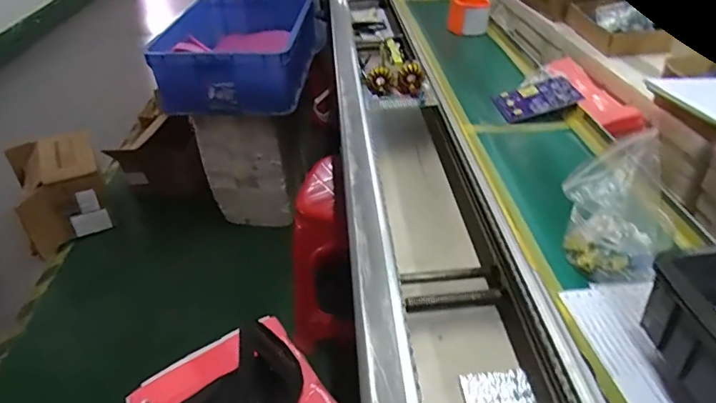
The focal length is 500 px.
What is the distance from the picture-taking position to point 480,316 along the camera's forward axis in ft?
2.07

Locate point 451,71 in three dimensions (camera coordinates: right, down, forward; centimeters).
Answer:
(22.9, -31.7, 120.5)

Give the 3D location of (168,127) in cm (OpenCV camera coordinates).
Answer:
(-75.6, -29.5, 197.3)

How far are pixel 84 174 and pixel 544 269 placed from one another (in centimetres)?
169.4

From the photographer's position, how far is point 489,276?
0.65 meters

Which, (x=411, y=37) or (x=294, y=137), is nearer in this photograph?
(x=411, y=37)

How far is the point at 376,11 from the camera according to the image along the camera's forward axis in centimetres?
160.2

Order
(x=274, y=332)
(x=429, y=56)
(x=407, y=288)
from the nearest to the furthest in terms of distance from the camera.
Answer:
(x=407, y=288), (x=274, y=332), (x=429, y=56)

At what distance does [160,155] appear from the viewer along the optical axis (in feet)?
6.32

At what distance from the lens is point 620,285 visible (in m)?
0.50

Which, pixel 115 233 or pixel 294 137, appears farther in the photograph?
pixel 115 233

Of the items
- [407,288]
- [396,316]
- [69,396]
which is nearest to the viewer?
[396,316]

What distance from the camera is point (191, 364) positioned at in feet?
2.59

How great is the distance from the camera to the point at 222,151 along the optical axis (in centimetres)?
162.2

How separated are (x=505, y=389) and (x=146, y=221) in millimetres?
1694

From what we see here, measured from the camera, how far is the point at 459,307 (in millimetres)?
622

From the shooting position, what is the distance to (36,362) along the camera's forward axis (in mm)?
1444

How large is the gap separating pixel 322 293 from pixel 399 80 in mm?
572

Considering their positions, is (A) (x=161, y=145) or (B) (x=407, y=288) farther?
(A) (x=161, y=145)

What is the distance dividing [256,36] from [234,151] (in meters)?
0.44

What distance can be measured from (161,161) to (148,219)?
0.23m

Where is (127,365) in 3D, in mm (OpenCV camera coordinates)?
(-671, 477, 1442)

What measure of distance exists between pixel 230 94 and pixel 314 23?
1.748ft
